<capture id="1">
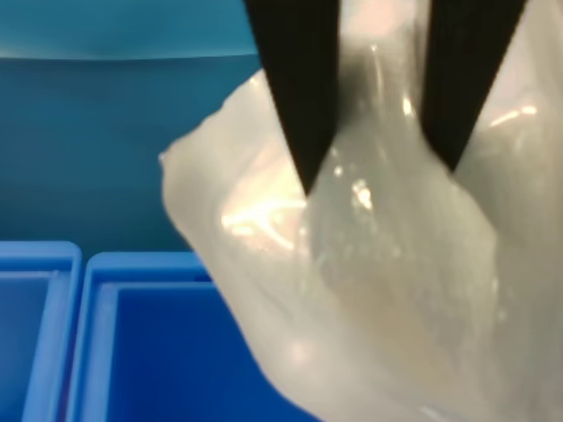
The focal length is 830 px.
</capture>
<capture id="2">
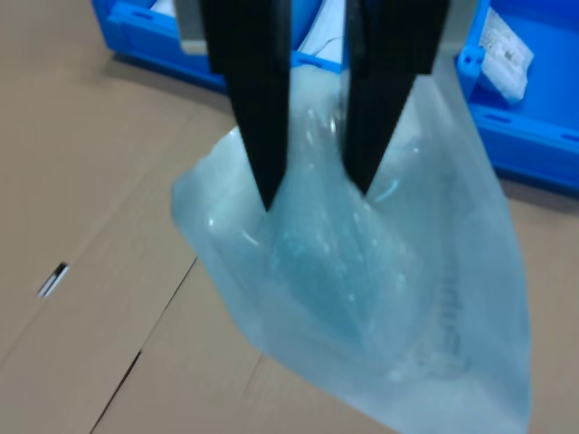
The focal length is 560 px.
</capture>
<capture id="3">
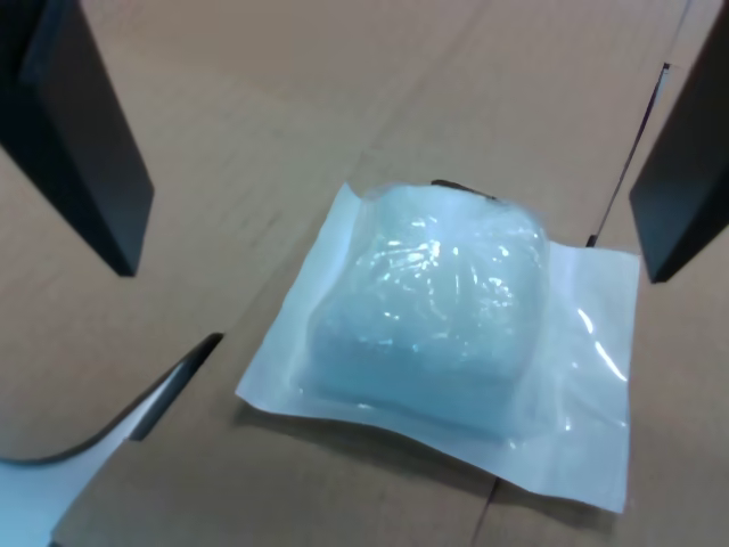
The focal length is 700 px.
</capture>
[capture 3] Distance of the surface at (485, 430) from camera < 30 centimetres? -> Yes
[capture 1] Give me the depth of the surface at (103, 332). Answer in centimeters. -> The camera is 27.7 centimetres from the surface at (103, 332).
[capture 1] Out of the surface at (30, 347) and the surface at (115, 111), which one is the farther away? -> I think the surface at (115, 111).
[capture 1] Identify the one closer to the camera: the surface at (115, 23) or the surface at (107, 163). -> The surface at (115, 23) is closest.
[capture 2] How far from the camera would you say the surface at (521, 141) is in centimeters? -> The surface at (521, 141) sits about 43.4 centimetres away.
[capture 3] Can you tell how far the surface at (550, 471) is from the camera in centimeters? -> Around 15.6 centimetres.
